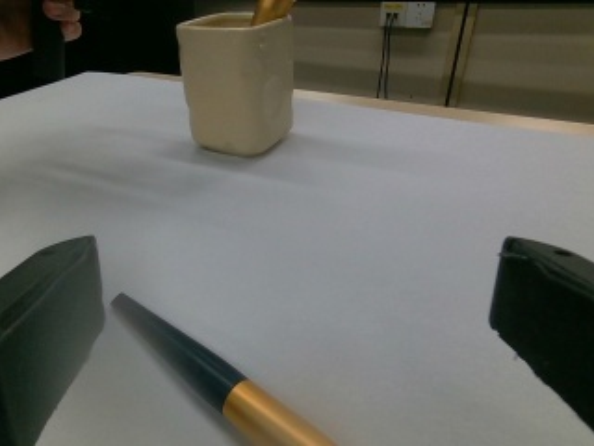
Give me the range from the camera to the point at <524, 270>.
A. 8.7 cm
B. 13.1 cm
A.
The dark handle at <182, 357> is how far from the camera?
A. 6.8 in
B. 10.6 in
A.
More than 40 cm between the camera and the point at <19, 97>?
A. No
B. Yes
B.
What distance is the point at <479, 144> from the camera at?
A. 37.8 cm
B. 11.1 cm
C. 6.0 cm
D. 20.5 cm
A.
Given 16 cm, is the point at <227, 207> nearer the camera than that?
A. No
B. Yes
A.
